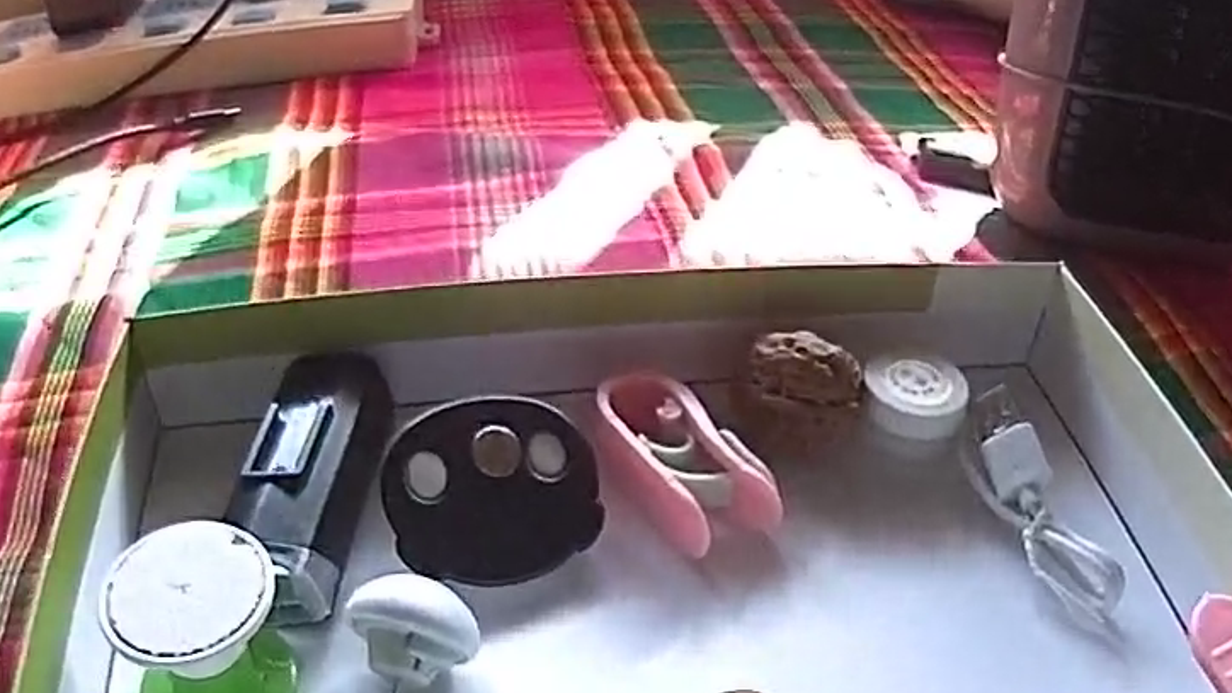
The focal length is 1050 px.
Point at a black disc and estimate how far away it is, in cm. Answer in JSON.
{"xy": [490, 492], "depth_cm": 21.5}
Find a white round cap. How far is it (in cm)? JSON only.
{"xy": [916, 399], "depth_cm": 24.7}
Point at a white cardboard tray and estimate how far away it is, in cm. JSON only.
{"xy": [1146, 424], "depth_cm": 23.9}
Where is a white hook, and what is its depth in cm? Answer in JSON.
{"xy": [409, 646], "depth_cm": 18.3}
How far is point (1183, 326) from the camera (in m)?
0.32
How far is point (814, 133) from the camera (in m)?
0.39
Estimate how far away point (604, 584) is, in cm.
22.1
